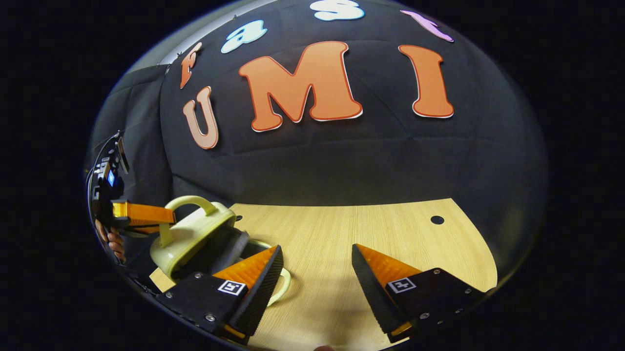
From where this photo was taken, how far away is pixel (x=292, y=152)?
About 19.8 in.
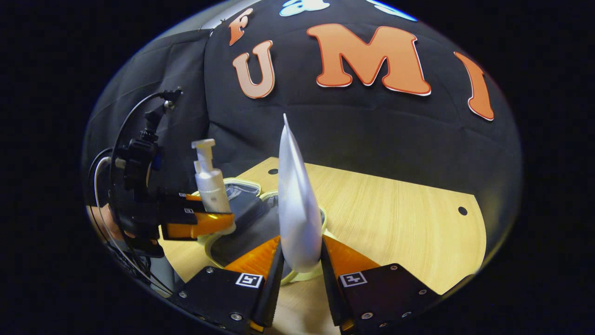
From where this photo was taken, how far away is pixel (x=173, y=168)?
About 24.1 in.
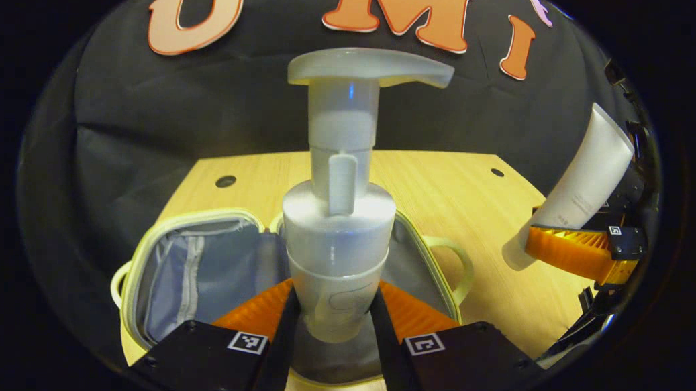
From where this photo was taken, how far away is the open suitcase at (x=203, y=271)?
About 9.8 in.
